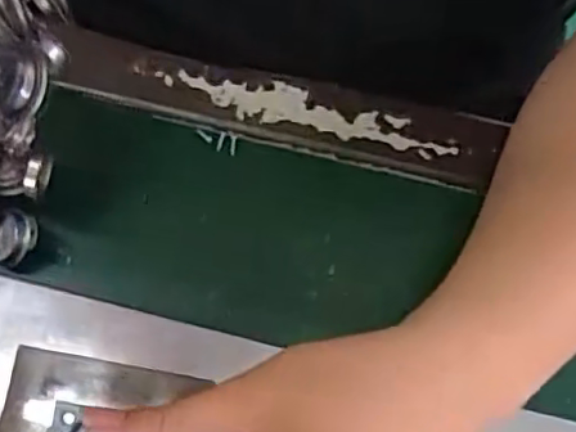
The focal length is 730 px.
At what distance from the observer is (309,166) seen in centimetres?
36.7

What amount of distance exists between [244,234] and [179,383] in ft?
0.32

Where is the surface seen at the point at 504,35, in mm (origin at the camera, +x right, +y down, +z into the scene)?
(95, -80, 360)

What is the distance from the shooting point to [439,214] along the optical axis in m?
0.36

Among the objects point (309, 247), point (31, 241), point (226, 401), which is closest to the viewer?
point (226, 401)

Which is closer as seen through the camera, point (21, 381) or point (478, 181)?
point (21, 381)

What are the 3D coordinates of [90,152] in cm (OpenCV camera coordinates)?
(-9.6, -3.1, 35.0)

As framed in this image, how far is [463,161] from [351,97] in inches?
2.44

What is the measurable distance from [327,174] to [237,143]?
0.152 feet

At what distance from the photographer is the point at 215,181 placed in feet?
1.18

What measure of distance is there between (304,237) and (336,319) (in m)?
0.04

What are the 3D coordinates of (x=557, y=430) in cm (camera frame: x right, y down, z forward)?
(12.1, 9.9, 34.9)

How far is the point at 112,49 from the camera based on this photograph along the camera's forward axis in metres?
0.37

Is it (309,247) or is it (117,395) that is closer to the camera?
(117,395)

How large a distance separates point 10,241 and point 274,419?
0.15 m

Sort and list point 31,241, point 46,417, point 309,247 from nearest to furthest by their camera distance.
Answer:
point 46,417 < point 31,241 < point 309,247

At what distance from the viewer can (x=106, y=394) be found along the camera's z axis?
10.60 inches

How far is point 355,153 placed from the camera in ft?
1.22

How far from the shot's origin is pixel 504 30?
0.36 meters

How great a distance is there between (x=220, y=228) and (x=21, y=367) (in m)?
0.12

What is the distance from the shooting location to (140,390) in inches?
10.68

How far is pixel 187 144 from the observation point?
36.2 centimetres

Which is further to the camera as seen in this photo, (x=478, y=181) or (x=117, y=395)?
(x=478, y=181)
